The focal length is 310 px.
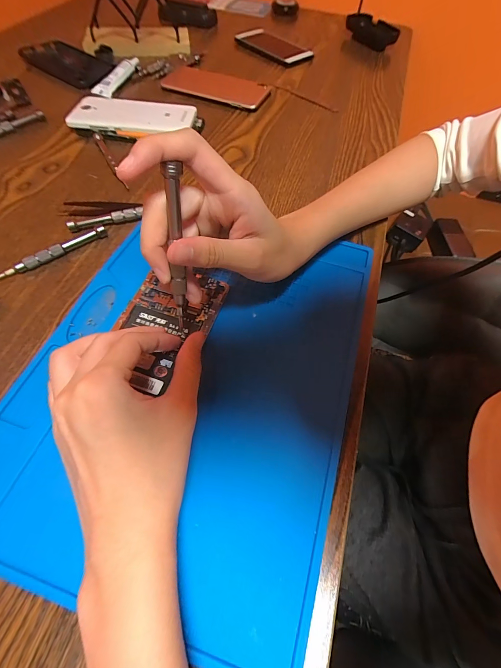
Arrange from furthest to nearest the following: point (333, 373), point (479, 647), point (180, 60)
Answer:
point (180, 60)
point (479, 647)
point (333, 373)

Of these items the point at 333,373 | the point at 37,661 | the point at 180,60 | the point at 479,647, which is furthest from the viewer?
the point at 180,60

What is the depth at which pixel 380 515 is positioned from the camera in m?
0.35

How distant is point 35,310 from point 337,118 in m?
0.46

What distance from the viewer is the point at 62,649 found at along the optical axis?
153mm

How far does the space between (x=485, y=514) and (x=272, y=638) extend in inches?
9.75

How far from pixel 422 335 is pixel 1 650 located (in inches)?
24.66

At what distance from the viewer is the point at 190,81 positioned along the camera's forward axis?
0.46 meters

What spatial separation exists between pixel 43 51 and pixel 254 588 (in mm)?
755

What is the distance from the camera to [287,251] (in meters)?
0.22

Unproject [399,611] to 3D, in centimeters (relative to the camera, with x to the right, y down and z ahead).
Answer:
(15.9, 29.5, 32.7)

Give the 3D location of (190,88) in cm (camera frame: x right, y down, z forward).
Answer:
(-8.8, -36.1, 45.1)

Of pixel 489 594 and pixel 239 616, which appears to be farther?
pixel 489 594

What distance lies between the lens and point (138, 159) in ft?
0.47

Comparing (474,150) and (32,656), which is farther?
(474,150)

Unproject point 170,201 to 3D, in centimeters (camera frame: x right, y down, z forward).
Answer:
(-4.4, -7.3, 16.8)

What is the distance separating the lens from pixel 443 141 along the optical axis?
12.50 inches

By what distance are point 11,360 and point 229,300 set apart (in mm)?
171

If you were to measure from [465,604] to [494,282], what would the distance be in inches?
17.41

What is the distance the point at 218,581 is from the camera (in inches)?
6.70

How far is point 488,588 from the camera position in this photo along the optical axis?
0.943ft

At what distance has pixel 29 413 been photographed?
0.684ft

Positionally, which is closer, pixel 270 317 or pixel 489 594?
pixel 270 317
